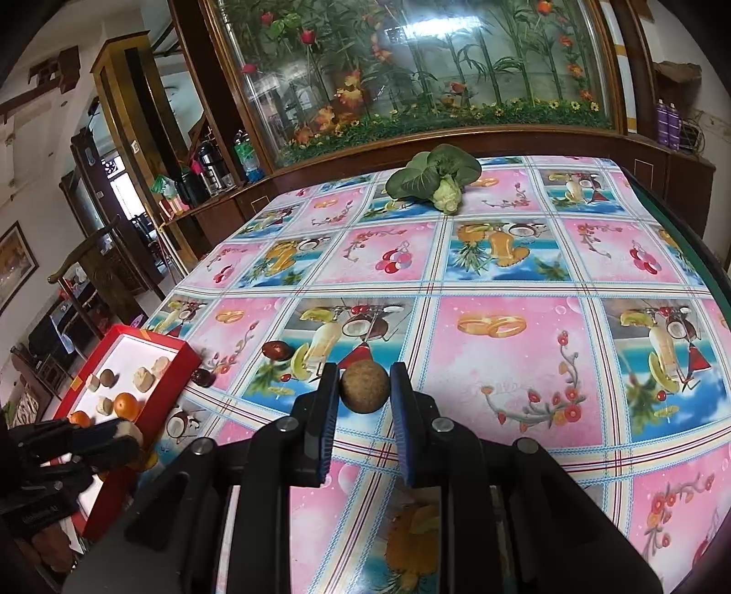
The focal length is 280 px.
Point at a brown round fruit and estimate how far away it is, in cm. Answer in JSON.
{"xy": [364, 386], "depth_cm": 10.7}
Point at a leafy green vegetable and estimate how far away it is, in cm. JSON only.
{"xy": [434, 181], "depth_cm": 32.3}
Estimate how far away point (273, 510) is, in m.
0.04
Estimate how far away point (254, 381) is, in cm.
21.4
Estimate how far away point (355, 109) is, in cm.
102.9
